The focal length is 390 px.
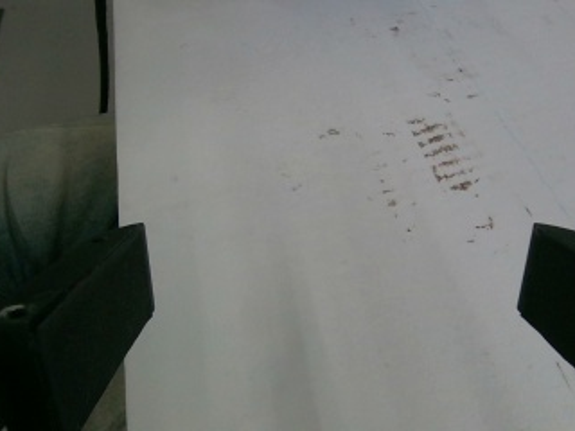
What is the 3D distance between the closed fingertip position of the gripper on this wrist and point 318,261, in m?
0.141

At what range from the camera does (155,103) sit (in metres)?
0.319

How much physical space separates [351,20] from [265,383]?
1.076ft

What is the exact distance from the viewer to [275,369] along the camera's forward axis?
0.719 feet

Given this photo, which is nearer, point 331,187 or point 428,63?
point 331,187

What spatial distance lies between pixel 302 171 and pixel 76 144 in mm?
324

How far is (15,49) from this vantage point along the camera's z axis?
1351 mm

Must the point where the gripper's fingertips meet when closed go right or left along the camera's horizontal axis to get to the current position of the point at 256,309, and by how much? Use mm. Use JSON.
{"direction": "left", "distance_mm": 31}

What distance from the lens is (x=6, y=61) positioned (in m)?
1.317

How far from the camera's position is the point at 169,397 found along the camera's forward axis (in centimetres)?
21.3

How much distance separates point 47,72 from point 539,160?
1462 mm

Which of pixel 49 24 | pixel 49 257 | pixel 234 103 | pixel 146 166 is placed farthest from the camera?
pixel 49 24

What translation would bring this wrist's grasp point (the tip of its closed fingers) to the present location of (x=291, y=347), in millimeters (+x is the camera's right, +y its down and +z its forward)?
(-10, 70, 113)

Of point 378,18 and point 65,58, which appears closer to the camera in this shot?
point 378,18

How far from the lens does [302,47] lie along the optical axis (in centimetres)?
35.2

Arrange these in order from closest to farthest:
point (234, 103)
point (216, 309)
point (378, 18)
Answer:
point (216, 309) → point (234, 103) → point (378, 18)

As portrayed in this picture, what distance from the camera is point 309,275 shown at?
0.246m

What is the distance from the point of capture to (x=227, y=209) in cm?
27.1

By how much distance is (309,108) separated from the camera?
0.315 meters

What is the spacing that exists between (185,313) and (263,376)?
0.059 m

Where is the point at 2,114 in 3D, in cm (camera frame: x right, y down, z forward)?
(-86.3, -30.8, 120.3)

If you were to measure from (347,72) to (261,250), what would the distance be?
0.181 m

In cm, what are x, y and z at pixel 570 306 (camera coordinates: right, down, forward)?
(5.9, 1.9, 7.9)

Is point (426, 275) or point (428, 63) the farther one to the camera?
point (428, 63)

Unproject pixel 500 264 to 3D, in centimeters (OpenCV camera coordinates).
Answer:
(13.8, 3.2, 24.7)

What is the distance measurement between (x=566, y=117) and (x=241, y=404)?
326 mm

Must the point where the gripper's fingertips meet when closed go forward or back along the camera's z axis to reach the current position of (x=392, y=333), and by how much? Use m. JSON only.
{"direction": "forward", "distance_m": 0.115}
